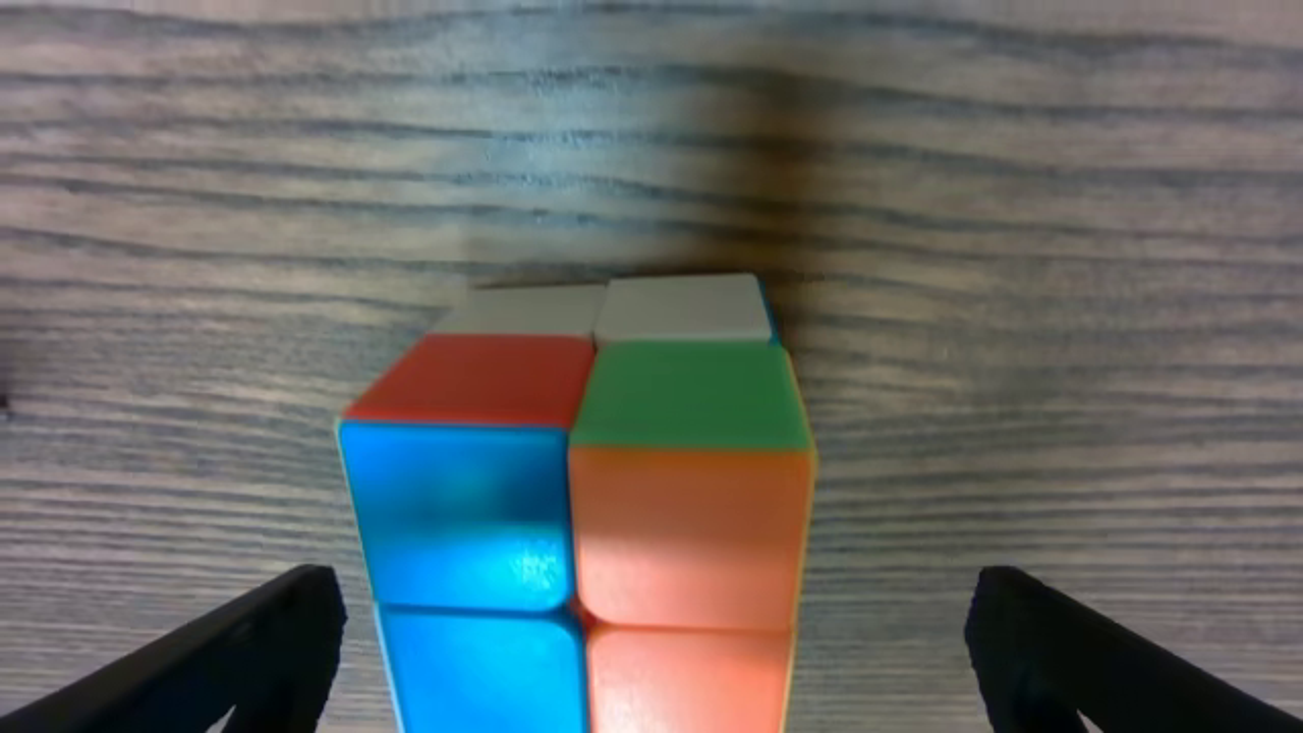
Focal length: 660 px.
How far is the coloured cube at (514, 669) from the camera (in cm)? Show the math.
Actual size ≈ 2.4 cm
Edges: (389, 669), (583, 669)
Size in the image = 583 - 389 = 194 px
Depth = focal length × actual size / size in the image = 660 × 2.4 / 194 = 8.2 cm
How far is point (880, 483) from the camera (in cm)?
12.6
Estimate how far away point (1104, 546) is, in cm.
12.9
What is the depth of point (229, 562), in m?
0.14
